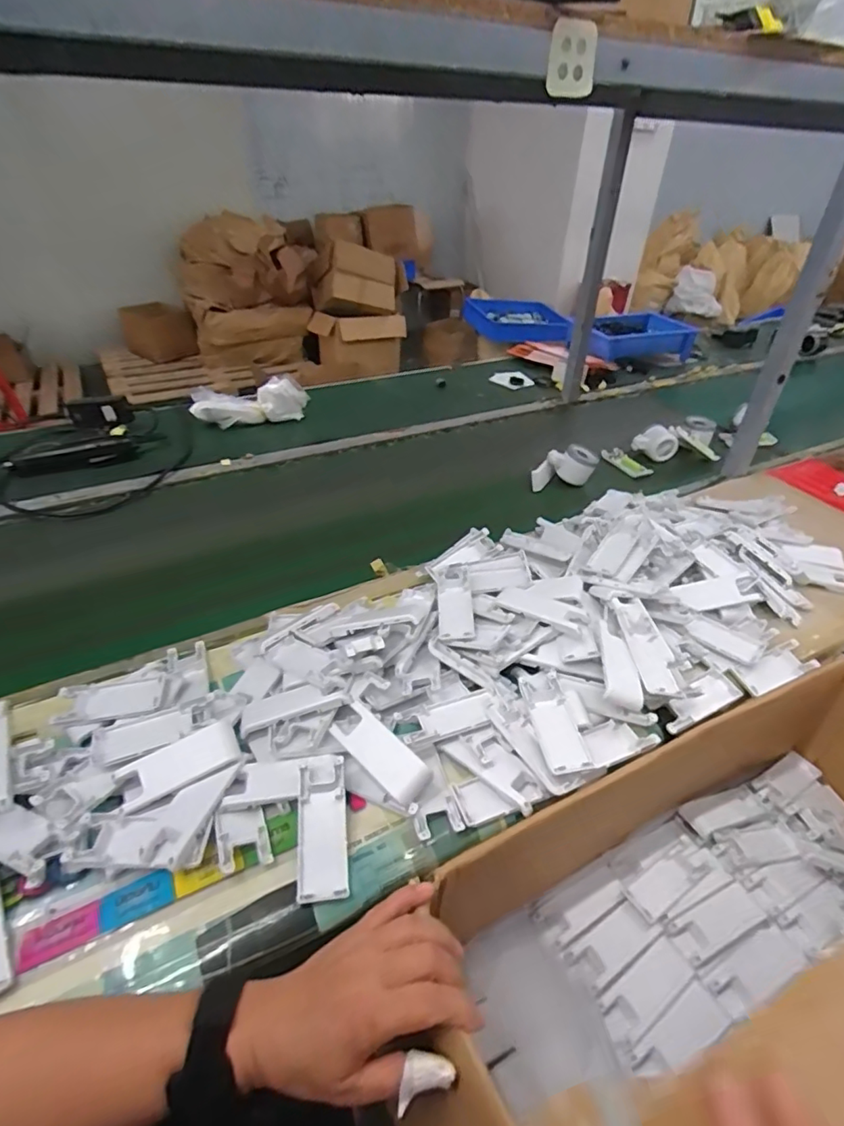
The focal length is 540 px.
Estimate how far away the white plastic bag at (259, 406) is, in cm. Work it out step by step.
Endpoints: (188, 411), (308, 396)
Actual span ~ 25.3 cm
Span in pixels = sqrt((308 - 188)**2 + (411 - 396)**2) = 121 px
Depth = focal length * actual span / span in pixels = 540 * 25.3 / 121 = 112.9 cm
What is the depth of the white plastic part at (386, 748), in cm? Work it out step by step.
Endpoints: (338, 719), (418, 800)
Actual span ~ 10.2 cm
Span in pixels = sqrt((418 - 338)**2 + (800 - 719)**2) = 114 px
Depth = focal length * actual span / span in pixels = 540 * 10.2 / 114 = 48.3 cm
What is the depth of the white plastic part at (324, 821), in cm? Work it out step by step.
Endpoints: (324, 756), (323, 902)
Actual span ~ 11.9 cm
Span in pixels = sqrt((324 - 323)**2 + (902 - 756)**2) = 146 px
Depth = focal length * actual span / span in pixels = 540 * 11.9 / 146 = 44.0 cm
